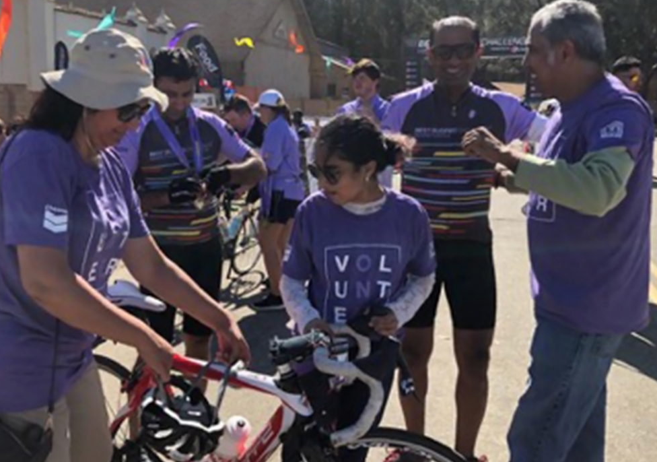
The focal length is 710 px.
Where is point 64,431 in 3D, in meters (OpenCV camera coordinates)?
(-0.83, 0.63, 2.21)

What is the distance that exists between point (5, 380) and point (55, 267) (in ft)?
1.41

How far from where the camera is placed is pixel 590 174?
7.15 ft

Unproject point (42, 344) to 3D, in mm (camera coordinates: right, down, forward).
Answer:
(-843, 334, 2069)

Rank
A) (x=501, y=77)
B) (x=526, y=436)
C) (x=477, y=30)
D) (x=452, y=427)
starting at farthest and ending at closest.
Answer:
(x=501, y=77), (x=452, y=427), (x=477, y=30), (x=526, y=436)

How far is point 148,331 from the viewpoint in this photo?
1.99m

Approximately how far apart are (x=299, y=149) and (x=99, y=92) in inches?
227

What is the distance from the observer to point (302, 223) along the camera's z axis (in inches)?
106

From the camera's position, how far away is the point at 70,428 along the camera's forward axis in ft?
7.58

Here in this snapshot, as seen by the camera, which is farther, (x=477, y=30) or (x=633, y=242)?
(x=477, y=30)

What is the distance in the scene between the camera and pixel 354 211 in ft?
8.63

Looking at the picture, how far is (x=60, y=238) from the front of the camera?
1.88 metres

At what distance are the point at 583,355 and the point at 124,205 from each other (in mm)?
1641

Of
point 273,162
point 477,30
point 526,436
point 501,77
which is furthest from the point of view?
point 501,77

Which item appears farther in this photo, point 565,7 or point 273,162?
point 273,162

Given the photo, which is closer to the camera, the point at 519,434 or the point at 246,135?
the point at 519,434

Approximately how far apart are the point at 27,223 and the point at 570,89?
5.83ft

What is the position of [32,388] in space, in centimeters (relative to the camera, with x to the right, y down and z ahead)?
(-87, 46, 207)

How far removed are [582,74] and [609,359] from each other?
0.99m

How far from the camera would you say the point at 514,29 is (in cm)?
6020

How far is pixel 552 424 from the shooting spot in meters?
2.52

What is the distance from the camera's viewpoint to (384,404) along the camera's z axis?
8.45ft

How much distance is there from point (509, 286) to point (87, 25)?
57.2 ft
